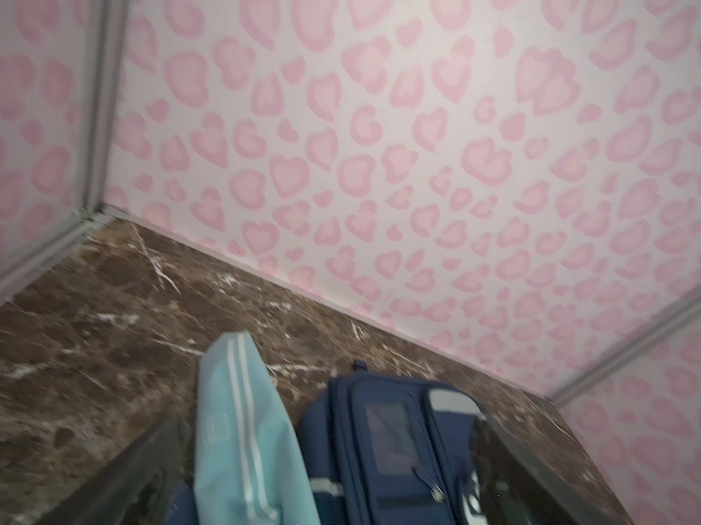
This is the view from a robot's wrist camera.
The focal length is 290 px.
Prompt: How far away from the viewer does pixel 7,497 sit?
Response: 8.1 in.

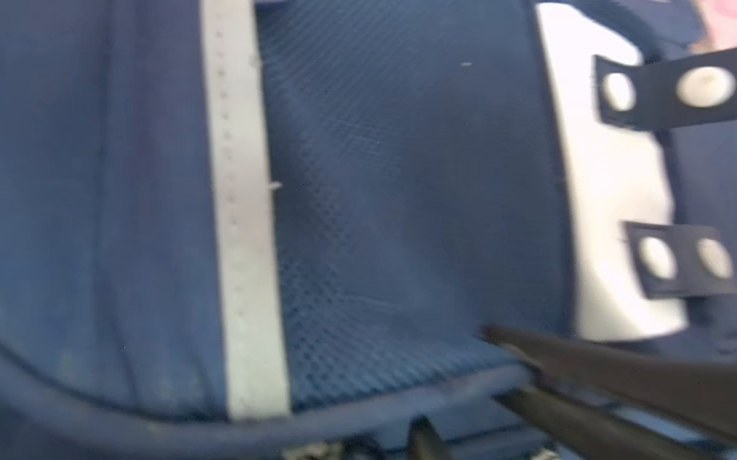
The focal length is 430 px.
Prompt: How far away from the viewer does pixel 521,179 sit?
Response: 5.4 in.

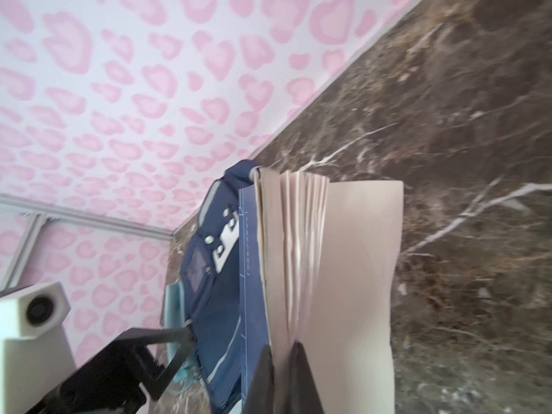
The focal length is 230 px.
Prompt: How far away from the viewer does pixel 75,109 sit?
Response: 19.1 in.

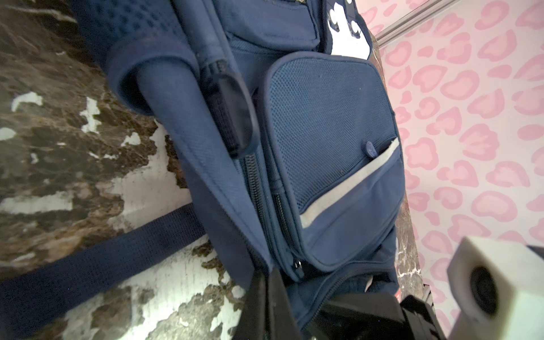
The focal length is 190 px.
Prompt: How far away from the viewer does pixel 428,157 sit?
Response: 22.1 in.

